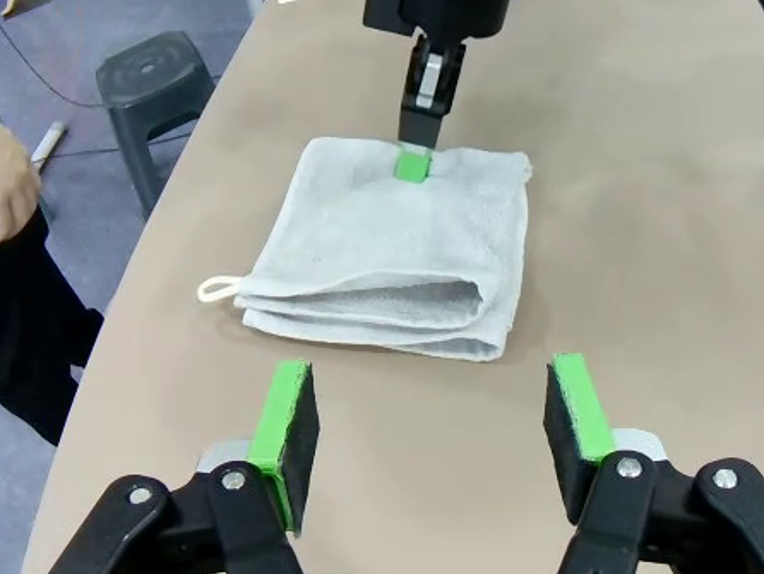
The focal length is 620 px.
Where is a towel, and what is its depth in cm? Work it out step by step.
Position in the image: (401, 247)
Edge pixels: (270, 236), (523, 259)
Size in pixels = √((523 - 270)² + (259 - 236)²) = 254 px
Actual size ≈ 18.6 cm
Depth = focal length · actual size / size in pixels = 620 · 18.6 / 254 = 45.4 cm
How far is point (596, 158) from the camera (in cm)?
49.8
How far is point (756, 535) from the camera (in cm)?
7.7
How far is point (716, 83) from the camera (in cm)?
56.2
